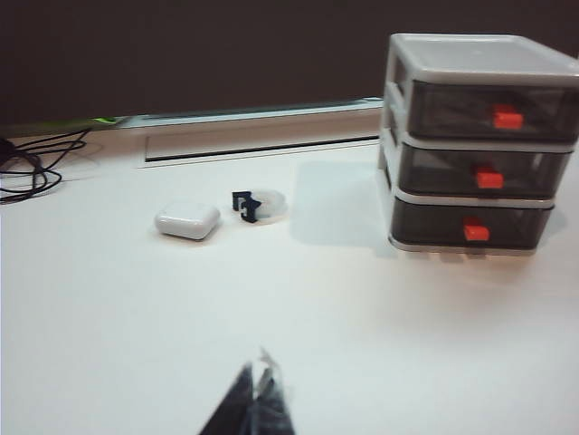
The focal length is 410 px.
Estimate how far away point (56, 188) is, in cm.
46.4
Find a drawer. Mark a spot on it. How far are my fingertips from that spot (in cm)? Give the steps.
Where the fingertips would meet: at (257, 383), depth ≈ 9.5 cm
Drawer: at (435, 226), depth ≈ 35.8 cm
Forward = object depth - fingertip depth = 35.8 - 9.5 = 26.3 cm
Right of the fingertips ≈ 13.0 cm
Down from the fingertips ≈ -3.1 cm
Total distance = √(forward² + right² + down²) = √(26.3² + 13.0² + (-3.1)²) = 29.5 cm
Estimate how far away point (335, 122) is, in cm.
65.9
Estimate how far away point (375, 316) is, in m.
0.30
